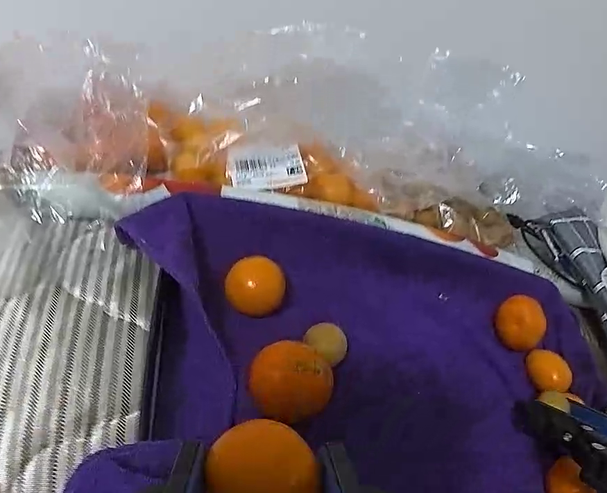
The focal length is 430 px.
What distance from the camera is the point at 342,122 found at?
1.151 ft

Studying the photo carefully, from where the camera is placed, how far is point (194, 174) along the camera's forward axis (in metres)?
0.309

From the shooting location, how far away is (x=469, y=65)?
1.093 feet

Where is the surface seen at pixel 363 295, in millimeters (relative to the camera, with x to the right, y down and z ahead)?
(41, 32, 286)

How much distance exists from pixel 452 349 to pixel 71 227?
270mm

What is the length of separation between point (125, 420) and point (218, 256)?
0.371 ft

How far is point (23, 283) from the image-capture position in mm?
213

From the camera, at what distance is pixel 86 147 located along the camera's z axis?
0.825ft

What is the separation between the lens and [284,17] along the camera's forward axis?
0.335m

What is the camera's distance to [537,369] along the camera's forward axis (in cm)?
27.3

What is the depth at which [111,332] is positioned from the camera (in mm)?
210

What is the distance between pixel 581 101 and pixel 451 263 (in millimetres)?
334

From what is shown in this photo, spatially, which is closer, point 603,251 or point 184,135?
point 184,135

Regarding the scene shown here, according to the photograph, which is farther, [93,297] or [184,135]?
[184,135]

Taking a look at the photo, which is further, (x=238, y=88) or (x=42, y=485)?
(x=238, y=88)

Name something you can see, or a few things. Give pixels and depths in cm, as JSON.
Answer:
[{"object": "purple towel", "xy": [408, 350], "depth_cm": 26.1}, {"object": "small yellow-green fruit", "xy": [326, 341], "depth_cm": 22.1}]

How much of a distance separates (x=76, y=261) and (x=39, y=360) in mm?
74

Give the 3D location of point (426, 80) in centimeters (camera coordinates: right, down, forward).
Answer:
(10.8, -15.0, 34.5)
